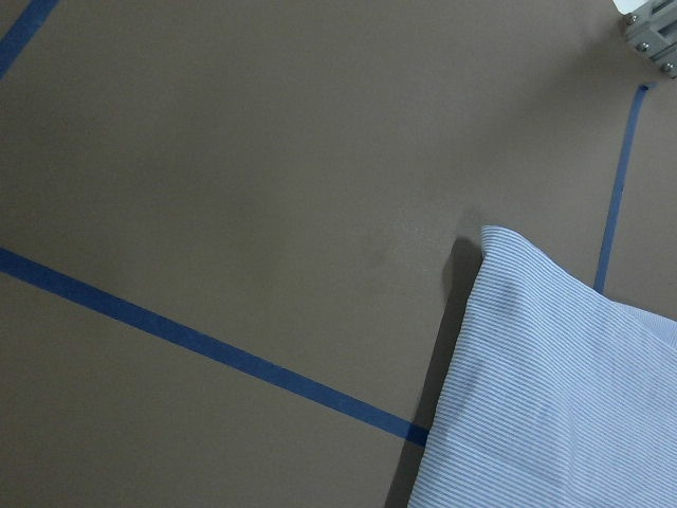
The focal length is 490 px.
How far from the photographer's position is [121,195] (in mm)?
248

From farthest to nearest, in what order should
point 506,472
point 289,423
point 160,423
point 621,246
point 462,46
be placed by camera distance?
1. point 621,246
2. point 462,46
3. point 506,472
4. point 289,423
5. point 160,423

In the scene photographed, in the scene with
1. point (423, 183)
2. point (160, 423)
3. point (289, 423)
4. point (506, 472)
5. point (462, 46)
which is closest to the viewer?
point (160, 423)

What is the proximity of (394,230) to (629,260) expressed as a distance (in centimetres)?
21.0

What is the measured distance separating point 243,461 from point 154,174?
15.5 cm

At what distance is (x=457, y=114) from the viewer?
344 millimetres

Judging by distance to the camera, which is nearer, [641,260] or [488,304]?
[488,304]

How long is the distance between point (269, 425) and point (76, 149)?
0.559 ft

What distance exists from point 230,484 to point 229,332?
2.94 inches

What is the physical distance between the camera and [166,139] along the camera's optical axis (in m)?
0.262

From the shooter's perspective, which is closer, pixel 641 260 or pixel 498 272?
pixel 498 272

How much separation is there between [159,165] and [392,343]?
16.4 cm

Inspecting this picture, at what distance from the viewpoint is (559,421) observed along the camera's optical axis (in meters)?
0.299

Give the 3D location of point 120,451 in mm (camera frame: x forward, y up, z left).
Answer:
(229, -91, 102)

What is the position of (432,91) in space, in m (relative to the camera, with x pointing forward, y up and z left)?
(0.338, 0.114, -0.064)

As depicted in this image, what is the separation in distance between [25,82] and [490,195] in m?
0.282

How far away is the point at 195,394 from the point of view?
0.246 m

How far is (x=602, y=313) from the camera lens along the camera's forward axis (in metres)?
0.346

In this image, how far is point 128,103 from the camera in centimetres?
25.8

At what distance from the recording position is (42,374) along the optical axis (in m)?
0.223

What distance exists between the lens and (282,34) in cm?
30.1

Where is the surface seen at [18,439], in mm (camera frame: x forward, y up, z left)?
(215, -81, 141)

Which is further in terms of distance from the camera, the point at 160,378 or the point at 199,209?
the point at 199,209
